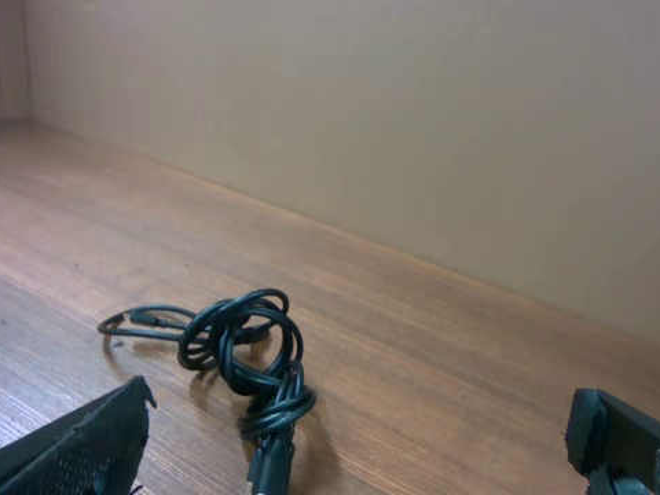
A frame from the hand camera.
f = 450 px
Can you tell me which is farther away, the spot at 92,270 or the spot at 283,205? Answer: the spot at 283,205
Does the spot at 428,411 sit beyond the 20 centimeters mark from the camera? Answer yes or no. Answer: yes
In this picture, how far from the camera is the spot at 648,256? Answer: about 51.0 centimeters
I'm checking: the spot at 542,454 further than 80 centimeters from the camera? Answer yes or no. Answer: no
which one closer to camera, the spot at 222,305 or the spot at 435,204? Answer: the spot at 222,305
